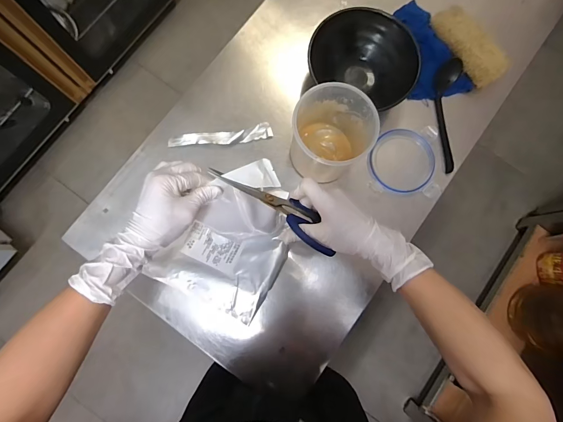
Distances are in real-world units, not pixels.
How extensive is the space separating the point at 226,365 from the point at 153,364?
1.01m

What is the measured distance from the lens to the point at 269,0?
67.8 centimetres

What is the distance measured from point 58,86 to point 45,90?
0.253 ft

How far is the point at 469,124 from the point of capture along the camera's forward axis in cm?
64.2

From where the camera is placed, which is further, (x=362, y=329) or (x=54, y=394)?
(x=362, y=329)

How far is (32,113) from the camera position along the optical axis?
1.31 metres

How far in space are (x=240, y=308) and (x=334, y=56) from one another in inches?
19.02

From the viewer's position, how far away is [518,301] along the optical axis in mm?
1279

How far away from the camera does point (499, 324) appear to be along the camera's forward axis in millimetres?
1331

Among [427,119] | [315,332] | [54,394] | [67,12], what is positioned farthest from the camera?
[67,12]

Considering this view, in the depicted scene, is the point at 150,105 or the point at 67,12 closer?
the point at 67,12

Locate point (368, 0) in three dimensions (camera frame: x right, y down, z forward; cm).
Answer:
(18.0, -43.5, 69.0)

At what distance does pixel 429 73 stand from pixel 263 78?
32.3 centimetres

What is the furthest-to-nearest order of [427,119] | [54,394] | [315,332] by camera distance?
[427,119] → [315,332] → [54,394]

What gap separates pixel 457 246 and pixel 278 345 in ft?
4.16

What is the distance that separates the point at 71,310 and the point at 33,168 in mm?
1437

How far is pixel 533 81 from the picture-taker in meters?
1.50

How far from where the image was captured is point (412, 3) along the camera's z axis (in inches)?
26.52

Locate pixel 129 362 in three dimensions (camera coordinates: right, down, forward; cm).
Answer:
(-63.5, 63.1, 139.7)

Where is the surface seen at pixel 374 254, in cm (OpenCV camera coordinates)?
(11.1, 5.2, 39.8)

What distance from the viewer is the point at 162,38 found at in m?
1.52

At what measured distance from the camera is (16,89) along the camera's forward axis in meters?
1.23
